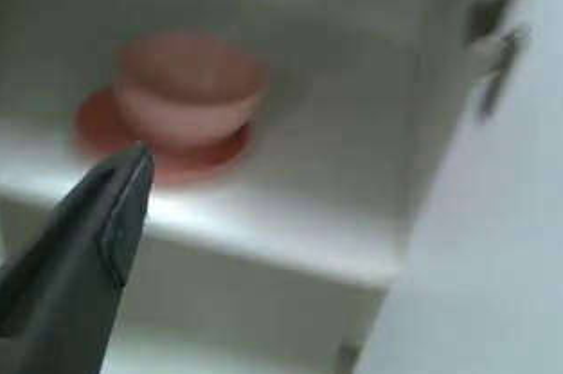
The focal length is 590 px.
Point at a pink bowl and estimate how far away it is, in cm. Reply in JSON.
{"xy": [191, 80], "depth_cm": 59.2}
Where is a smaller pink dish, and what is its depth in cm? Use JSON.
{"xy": [187, 166], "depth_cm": 52.5}
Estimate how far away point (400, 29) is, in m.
0.77
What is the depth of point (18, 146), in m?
0.52
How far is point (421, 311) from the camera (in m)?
0.42
